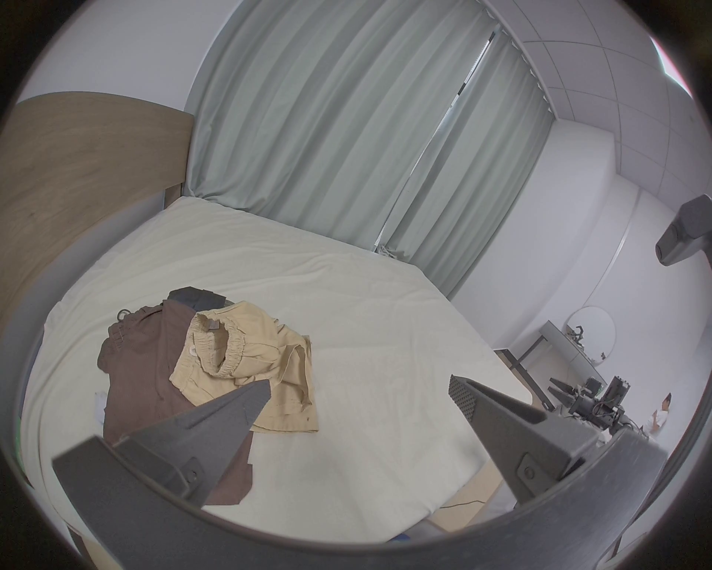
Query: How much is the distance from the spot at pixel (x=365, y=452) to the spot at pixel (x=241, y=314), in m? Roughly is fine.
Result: 0.40 m
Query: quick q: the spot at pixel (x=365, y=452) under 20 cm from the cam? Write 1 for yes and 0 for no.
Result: 0
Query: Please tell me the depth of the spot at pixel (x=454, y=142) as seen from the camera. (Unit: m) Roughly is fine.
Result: 1.15 m
